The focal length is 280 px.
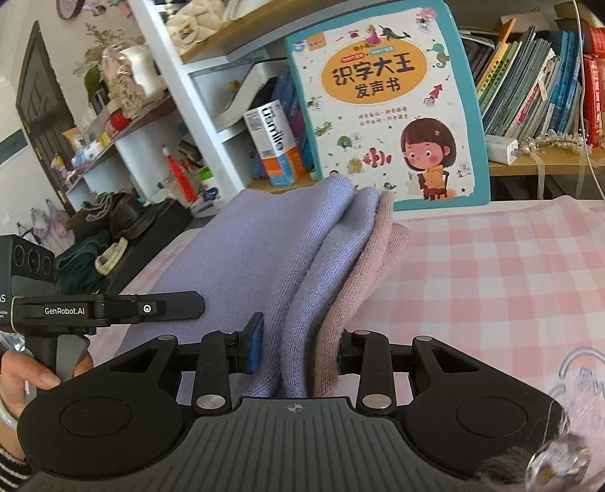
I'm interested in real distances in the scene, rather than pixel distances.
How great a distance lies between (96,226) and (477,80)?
87.9cm

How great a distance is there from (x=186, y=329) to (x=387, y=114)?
33.0 centimetres

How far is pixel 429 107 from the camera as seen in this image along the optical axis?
0.286 m

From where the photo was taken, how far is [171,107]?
681 mm

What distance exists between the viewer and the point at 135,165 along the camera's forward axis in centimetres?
72.1

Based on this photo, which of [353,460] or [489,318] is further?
[489,318]

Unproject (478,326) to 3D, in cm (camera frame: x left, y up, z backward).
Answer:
(-14.8, -5.9, -18.4)

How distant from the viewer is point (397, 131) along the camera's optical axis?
0.320 meters

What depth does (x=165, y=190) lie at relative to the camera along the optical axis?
72.4 cm

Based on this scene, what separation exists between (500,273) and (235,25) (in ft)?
1.485

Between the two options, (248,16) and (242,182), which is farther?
(242,182)

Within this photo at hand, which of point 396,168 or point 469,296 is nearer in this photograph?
point 469,296

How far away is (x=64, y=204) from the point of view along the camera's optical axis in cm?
187.0

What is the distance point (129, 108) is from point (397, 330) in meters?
0.625

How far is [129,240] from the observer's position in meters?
0.589

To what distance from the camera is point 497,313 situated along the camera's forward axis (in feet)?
0.599

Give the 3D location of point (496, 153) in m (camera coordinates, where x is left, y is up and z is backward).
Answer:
(-0.262, 0.127, -0.278)

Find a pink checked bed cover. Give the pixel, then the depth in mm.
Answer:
(511, 273), 204 mm
